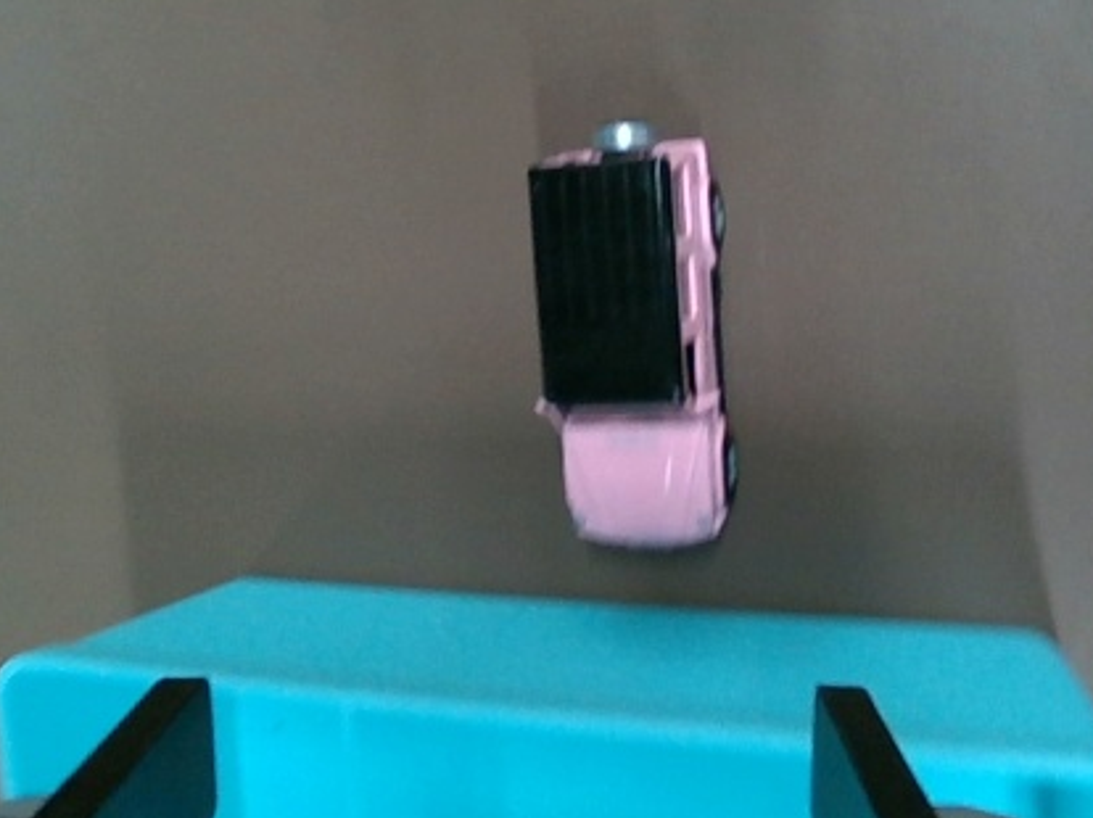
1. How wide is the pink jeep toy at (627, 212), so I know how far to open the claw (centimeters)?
Somewhere near 5.1 cm.
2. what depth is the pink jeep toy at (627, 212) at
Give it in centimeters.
Roughly 28.5 cm from the viewpoint.
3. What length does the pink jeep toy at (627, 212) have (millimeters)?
Best guess, 130 mm.
